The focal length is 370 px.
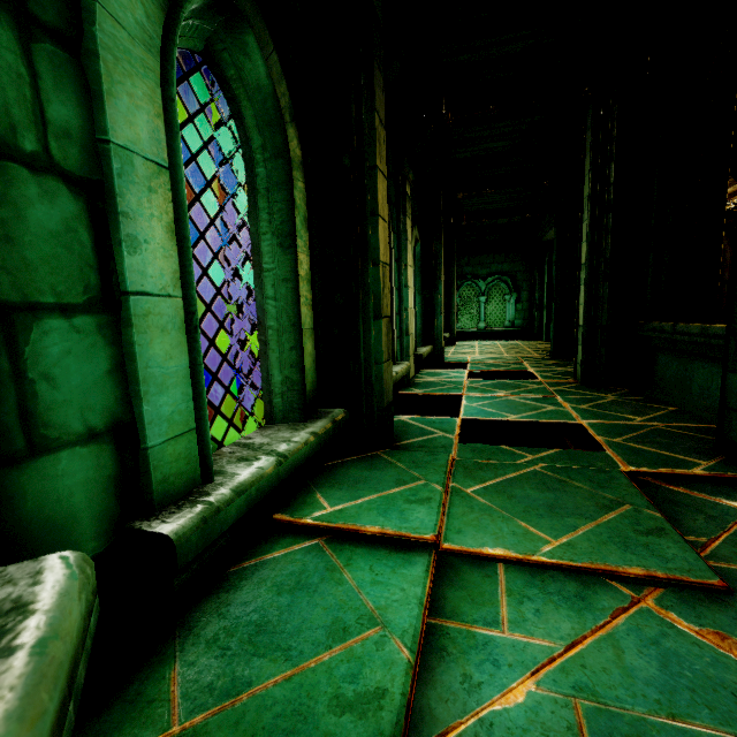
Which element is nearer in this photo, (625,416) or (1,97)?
(1,97)

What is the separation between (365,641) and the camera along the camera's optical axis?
3.94 feet

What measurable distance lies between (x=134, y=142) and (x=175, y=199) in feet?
0.61

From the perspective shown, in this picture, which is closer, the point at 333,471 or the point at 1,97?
the point at 1,97

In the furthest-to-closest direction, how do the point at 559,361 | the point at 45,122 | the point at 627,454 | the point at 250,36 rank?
1. the point at 559,361
2. the point at 627,454
3. the point at 250,36
4. the point at 45,122

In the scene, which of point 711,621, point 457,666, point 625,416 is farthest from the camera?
point 625,416

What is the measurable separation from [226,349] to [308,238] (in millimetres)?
12241

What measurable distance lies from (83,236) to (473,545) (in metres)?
1.84

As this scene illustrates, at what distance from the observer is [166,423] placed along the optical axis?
1.23m

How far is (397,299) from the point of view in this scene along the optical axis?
497 cm

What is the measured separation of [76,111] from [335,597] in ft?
5.68

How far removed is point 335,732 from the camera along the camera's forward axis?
94cm

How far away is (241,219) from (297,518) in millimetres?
1618

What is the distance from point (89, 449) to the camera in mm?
1006

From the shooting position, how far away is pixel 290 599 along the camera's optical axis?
140 cm

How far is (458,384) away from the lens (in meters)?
5.45

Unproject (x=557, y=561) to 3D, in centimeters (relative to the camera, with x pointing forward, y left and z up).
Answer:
(156, -80, -82)

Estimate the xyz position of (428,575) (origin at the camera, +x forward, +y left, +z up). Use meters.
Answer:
(1.51, -0.25, -0.85)

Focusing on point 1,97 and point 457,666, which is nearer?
point 1,97

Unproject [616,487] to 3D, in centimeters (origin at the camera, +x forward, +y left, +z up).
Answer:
(217, -146, -70)

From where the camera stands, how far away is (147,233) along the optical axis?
1.16 meters

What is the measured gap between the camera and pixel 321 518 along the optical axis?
1872 millimetres

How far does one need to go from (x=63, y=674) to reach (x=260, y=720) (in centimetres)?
66
